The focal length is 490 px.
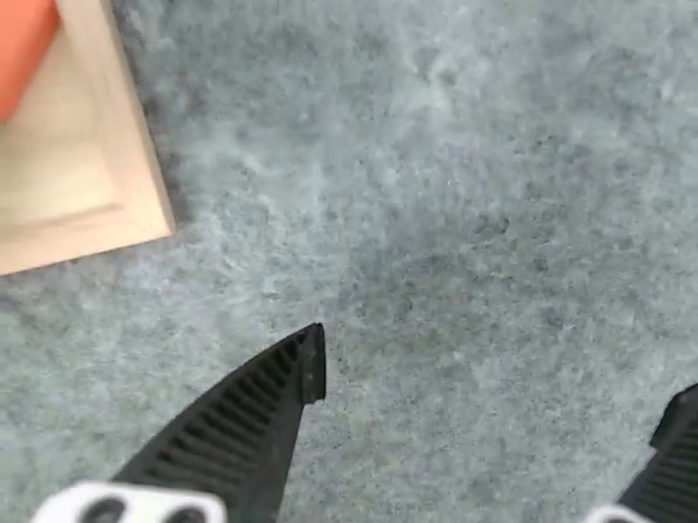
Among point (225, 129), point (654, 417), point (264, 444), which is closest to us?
point (264, 444)

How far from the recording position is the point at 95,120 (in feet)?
0.434

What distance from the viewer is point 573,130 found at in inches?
5.87

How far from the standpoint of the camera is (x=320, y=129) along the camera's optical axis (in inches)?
5.58

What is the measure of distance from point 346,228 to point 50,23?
0.306ft

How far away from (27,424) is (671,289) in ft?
0.664

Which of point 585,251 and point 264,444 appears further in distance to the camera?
point 585,251

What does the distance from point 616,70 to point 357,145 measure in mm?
81

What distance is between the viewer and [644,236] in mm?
156

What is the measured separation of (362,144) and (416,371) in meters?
0.071

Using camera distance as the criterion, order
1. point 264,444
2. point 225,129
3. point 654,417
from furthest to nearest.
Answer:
point 654,417 > point 225,129 > point 264,444

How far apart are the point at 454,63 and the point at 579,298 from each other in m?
0.082

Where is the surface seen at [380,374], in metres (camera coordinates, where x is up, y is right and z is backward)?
(-0.037, 0.011, -0.154)

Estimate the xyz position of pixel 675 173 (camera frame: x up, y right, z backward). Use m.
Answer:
(0.025, 0.103, -0.154)

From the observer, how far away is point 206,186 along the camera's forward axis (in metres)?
0.141

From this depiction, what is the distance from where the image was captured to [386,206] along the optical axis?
14.7 centimetres

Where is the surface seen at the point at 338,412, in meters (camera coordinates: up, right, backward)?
(-0.049, -0.002, -0.155)

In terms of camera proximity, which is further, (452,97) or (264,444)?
(452,97)

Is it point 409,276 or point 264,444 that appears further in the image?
point 409,276

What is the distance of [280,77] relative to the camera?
13.9cm

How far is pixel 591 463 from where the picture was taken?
0.545 ft

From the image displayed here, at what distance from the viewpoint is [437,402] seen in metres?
0.157

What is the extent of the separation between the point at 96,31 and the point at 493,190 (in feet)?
0.381
